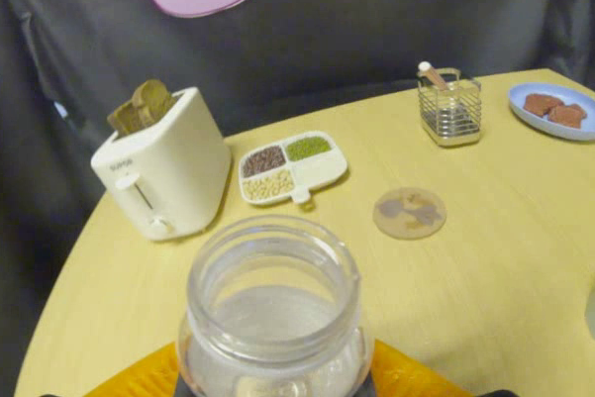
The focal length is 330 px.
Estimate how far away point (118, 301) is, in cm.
37.5
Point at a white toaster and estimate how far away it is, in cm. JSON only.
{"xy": [159, 167], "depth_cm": 36.3}
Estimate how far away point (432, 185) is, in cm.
37.3
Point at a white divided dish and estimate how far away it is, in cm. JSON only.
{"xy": [292, 179], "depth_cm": 44.5}
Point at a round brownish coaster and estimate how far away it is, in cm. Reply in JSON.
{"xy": [411, 214], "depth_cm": 34.7}
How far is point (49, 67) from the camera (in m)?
0.54
